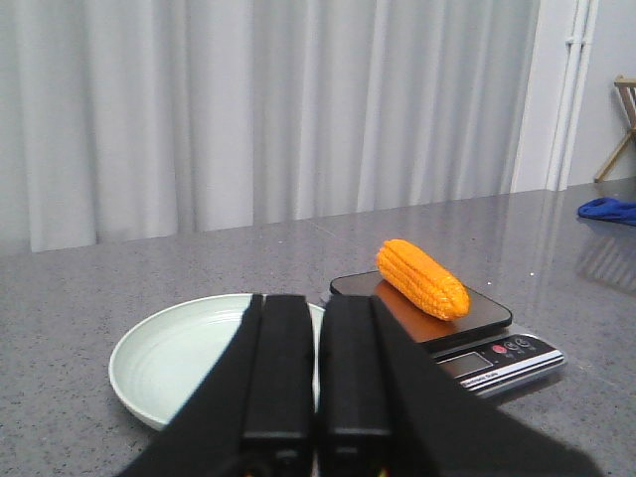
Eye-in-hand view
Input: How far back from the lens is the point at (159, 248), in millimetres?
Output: about 695 millimetres
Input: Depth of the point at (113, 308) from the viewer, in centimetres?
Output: about 51.5 centimetres
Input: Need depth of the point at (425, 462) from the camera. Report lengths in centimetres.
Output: about 6.2 centimetres
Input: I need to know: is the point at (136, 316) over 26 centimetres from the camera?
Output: yes
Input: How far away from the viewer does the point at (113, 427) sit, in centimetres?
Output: about 34.6 centimetres
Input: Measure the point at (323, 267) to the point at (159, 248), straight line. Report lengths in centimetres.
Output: about 23.9 centimetres
